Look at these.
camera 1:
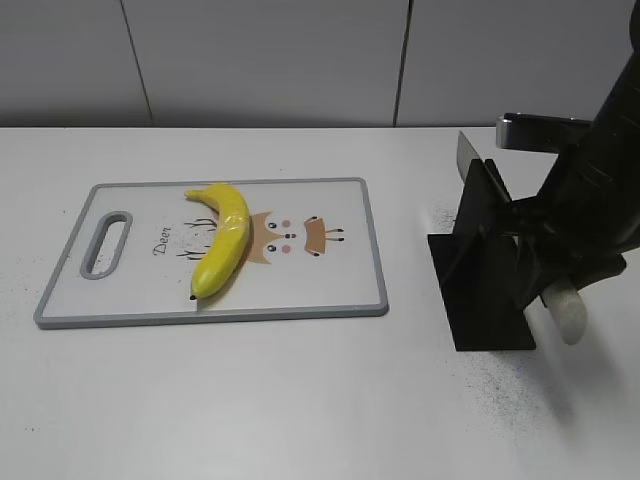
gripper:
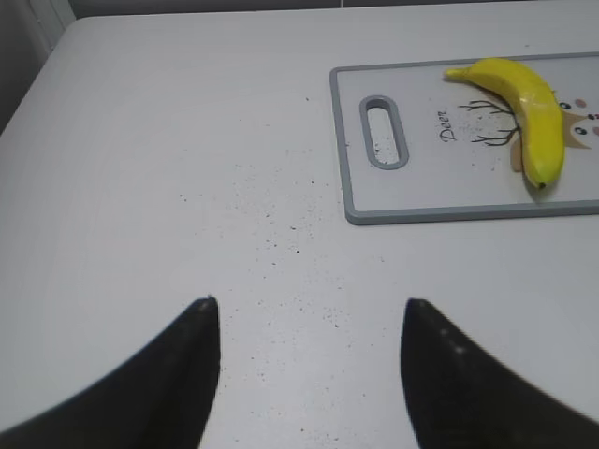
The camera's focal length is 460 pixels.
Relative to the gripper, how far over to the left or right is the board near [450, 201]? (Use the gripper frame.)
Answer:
right by 128 millimeters
